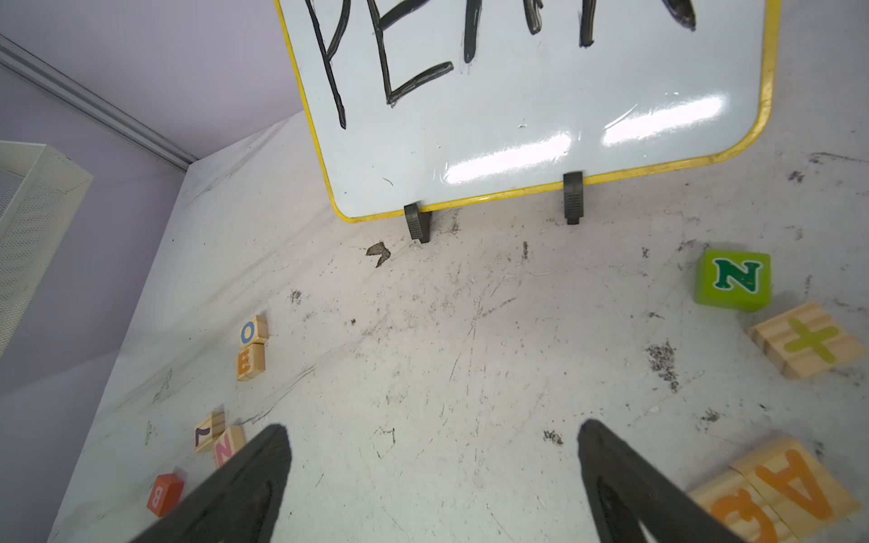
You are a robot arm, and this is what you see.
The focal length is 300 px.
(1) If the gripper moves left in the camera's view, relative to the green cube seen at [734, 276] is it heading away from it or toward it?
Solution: away from it
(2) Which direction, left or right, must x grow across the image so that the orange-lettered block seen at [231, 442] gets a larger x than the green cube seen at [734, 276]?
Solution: left
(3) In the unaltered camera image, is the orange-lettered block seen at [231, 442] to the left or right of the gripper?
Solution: left
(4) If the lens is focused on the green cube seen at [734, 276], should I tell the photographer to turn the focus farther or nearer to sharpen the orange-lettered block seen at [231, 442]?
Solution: farther
